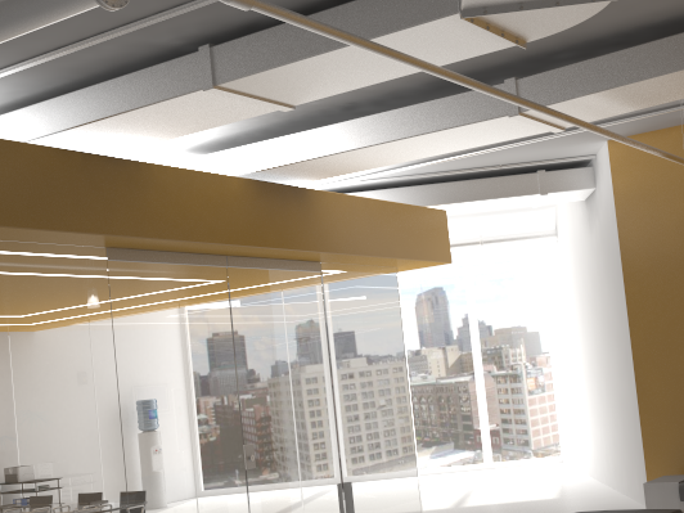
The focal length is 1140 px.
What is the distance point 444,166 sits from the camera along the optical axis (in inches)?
579

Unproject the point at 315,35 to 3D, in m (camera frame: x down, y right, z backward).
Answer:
(-1.53, -0.18, -8.02)

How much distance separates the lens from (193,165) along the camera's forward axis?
12.0 metres

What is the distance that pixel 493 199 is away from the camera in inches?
602

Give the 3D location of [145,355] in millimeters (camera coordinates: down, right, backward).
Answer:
(925, -1829, -10609)

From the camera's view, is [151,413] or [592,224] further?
[592,224]

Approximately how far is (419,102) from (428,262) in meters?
3.70

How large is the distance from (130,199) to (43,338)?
4.69 feet

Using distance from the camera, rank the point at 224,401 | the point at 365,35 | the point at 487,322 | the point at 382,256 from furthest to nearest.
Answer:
the point at 487,322 > the point at 382,256 > the point at 224,401 > the point at 365,35

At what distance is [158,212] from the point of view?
10.3m

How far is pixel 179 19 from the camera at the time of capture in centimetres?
818

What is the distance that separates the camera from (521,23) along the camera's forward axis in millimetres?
7753

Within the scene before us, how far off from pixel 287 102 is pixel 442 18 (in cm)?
204

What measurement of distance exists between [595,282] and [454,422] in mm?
6671

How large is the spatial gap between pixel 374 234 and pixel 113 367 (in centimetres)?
417

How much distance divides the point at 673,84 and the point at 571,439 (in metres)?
11.5

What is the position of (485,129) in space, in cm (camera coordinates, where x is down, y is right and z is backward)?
(-116, 131, -1047)

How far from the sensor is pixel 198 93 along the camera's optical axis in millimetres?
8659

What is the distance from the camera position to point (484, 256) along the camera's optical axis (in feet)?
72.5

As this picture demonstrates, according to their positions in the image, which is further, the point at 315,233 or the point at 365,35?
the point at 315,233

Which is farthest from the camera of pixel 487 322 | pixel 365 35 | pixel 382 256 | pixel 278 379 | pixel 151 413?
pixel 487 322

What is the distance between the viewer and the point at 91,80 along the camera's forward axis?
942 cm

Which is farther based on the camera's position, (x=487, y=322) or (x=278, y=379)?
(x=487, y=322)
